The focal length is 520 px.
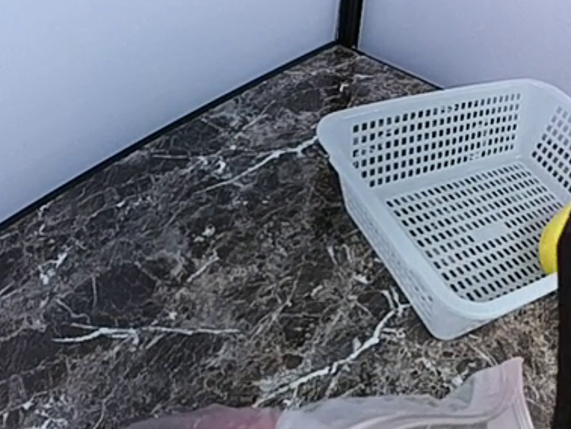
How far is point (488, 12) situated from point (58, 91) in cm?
62.7

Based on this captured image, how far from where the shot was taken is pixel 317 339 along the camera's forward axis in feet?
1.479

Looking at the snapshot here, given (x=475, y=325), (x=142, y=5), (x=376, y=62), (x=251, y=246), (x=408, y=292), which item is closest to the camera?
(x=475, y=325)

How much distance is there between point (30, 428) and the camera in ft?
1.210

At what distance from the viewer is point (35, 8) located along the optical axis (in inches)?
18.25

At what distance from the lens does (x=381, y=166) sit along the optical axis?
0.561 metres

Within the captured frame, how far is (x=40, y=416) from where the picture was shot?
378 millimetres

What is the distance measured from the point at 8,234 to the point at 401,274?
1.369 ft

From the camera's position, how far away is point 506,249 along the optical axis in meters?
0.526

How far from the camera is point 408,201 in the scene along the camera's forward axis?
573 mm

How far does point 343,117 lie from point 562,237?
409 millimetres

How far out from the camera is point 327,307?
0.476 metres

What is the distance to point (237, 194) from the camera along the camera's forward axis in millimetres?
580

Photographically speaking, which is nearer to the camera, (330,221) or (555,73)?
(330,221)

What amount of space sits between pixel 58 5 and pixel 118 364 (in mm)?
369

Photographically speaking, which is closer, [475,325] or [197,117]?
[475,325]

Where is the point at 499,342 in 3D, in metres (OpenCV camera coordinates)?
(0.201, 0.120, 0.450)

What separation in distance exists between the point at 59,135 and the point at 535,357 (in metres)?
0.566

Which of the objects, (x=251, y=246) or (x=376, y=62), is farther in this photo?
(x=376, y=62)

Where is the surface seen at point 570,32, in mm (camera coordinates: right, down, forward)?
(415, -262, 643)

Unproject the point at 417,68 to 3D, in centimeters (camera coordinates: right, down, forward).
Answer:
(23.3, -25.5, 86.9)

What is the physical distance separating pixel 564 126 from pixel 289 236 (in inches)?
14.75

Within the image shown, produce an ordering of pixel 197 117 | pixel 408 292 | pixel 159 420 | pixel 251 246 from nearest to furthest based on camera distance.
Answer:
pixel 159 420 < pixel 408 292 < pixel 251 246 < pixel 197 117
